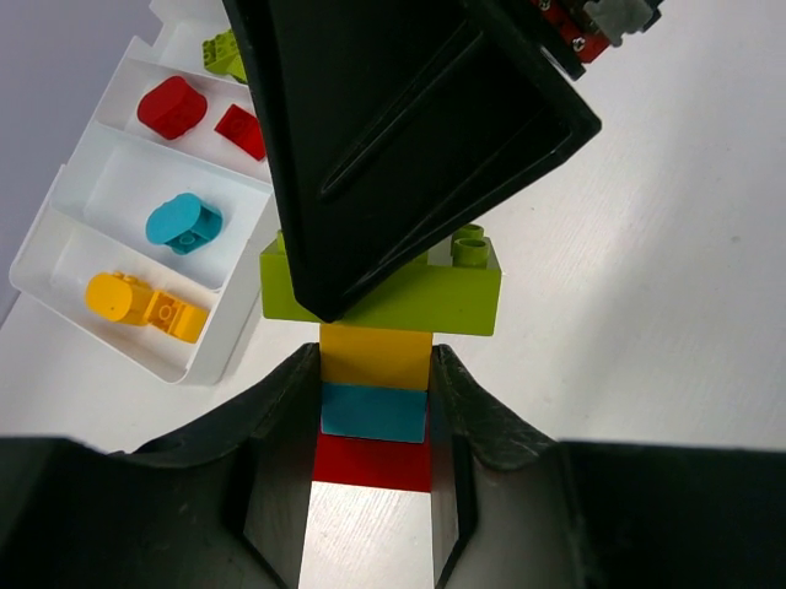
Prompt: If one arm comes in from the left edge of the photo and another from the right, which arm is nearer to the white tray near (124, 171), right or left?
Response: left

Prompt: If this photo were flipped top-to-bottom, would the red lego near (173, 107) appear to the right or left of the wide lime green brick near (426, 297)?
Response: left

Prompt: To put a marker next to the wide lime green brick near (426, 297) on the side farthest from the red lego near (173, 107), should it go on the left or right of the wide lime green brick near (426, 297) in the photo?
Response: right

